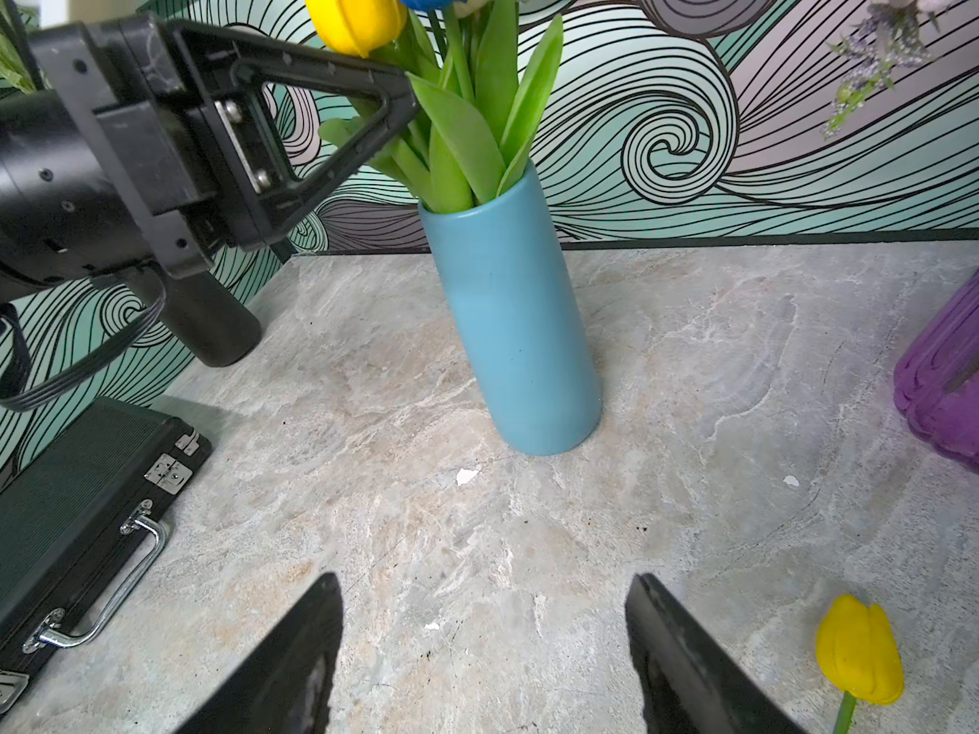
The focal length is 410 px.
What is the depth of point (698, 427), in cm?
34.1
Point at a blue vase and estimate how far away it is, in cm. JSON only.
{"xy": [494, 243], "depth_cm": 23.2}
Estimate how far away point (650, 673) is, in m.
0.08
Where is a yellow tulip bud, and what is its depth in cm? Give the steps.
Position in the image: (355, 26)
Edge pixels: (316, 29), (402, 29)
Size in the image = 402 − 316 = 86 px
Real size ≈ 3.3 cm
Depth = focal length × real size / size in the image = 410 × 3.3 / 86 = 15.7 cm
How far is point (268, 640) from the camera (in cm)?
7.2
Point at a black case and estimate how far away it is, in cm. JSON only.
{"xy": [41, 552], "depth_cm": 39.6}
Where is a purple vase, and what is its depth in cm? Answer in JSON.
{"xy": [964, 411], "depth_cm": 24.8}
